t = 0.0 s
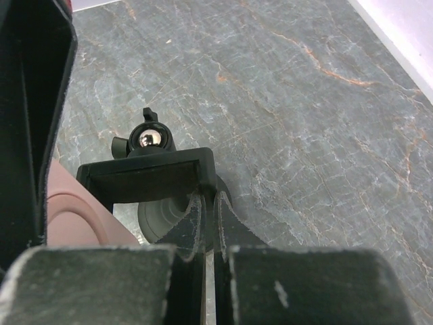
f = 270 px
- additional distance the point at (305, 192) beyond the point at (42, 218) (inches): 10.0
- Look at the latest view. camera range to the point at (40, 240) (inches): 2.5
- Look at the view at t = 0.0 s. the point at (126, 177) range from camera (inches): 5.4
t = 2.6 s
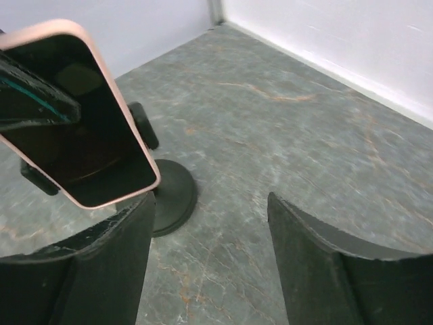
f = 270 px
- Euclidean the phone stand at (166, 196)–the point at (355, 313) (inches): 11.9
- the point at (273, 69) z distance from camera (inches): 20.3
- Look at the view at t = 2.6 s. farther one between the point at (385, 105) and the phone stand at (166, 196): point at (385, 105)
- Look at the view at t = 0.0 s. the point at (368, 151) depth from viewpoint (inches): 13.3
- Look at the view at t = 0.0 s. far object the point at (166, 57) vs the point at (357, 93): point at (166, 57)
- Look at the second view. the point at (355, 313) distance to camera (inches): 2.5
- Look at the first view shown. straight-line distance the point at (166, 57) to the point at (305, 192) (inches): 12.0
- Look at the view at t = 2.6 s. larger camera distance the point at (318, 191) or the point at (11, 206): point at (11, 206)
